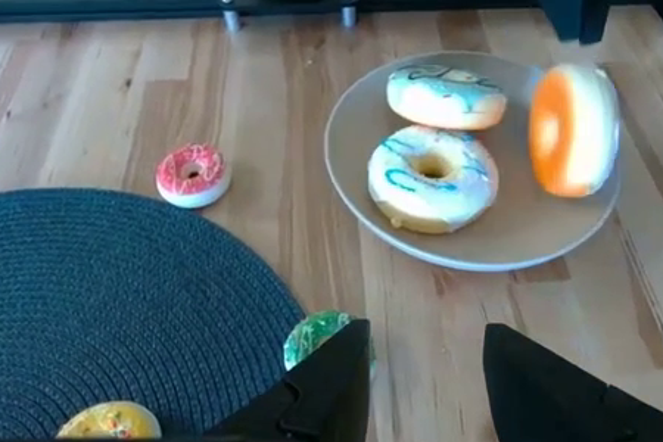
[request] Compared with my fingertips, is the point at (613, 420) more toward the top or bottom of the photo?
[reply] bottom
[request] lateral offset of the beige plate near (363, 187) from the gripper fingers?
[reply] 3.1 cm to the left
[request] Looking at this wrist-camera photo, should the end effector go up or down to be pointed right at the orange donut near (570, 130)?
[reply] up
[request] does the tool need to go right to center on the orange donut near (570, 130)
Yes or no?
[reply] yes
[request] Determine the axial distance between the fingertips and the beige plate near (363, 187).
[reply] approximately 21.7 cm
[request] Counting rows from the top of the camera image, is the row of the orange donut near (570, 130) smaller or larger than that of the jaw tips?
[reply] smaller
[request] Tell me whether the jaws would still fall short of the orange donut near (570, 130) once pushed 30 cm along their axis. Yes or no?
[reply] no
